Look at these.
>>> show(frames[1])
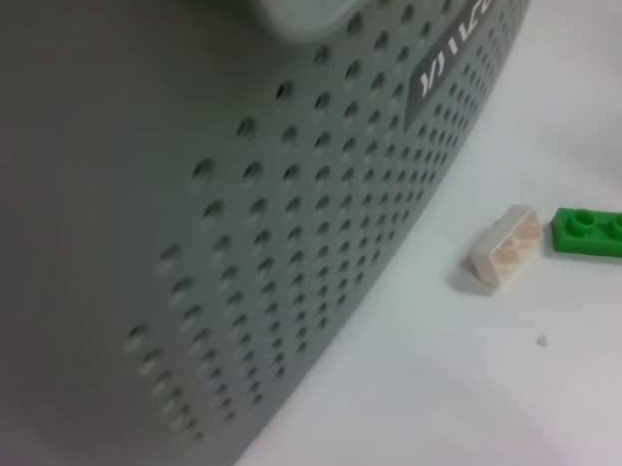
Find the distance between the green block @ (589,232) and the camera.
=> Roughly 0.244 m from the viewpoint.
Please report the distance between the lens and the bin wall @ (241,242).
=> It's about 0.112 m away.
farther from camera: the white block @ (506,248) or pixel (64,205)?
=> The white block @ (506,248) is the more distant one.
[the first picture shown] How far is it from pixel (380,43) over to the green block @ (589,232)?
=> 0.161 m or so.
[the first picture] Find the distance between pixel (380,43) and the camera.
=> The camera is 0.120 m from pixel (380,43).
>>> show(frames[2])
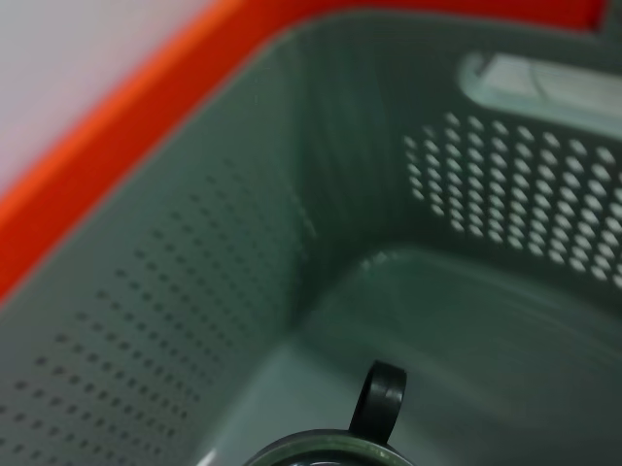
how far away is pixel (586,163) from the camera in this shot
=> The depth is 0.228 m.
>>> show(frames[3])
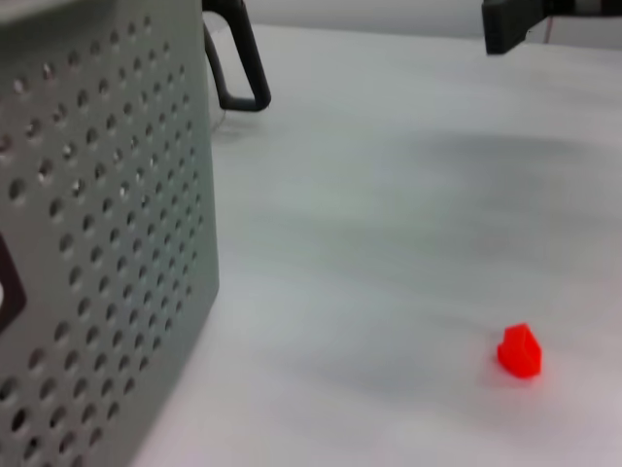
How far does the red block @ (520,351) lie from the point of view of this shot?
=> About 0.241 m.
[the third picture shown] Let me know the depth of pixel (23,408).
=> The depth is 0.140 m.
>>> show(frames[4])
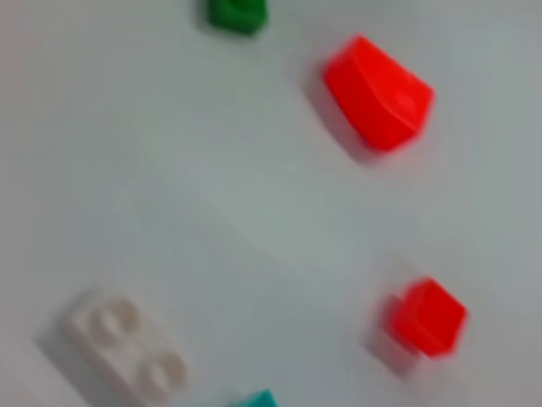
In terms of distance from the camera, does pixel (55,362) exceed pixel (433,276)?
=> no
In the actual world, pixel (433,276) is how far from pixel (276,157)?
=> approx 0.062 m
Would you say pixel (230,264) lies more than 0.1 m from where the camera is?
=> yes
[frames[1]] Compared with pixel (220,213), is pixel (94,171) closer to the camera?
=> yes
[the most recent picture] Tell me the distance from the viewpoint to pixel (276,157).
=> Roughly 0.224 m from the viewpoint.
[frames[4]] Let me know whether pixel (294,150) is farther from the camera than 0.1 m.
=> yes
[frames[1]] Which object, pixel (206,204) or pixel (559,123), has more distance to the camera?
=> Probably pixel (559,123).
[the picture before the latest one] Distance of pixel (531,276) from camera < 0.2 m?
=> no
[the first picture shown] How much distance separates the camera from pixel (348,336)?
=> The depth is 0.228 m.
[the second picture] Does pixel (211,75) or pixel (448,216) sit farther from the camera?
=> Pixel (448,216) is the farther one.
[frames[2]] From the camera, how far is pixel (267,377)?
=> Approximately 0.334 m.
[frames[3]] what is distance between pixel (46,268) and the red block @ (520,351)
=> Just about 0.182 m.
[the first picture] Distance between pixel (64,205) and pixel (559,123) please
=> Somewhere around 0.268 m.
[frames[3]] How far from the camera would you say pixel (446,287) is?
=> It's about 0.295 m away.
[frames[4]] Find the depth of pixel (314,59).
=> 0.245 m from the camera.
